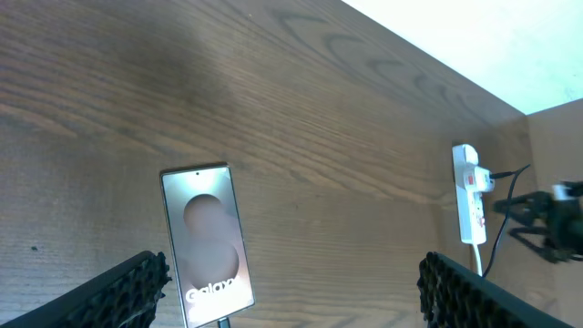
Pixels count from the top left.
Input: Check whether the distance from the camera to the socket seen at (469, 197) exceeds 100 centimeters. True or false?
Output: False.
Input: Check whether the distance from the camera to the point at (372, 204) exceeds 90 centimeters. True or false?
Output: False.
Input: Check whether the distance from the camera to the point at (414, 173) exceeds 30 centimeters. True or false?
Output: True.
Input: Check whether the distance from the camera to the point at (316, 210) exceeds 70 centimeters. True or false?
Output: False.
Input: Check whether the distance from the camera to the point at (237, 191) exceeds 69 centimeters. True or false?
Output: False.
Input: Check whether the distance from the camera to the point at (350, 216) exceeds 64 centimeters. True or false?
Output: False.
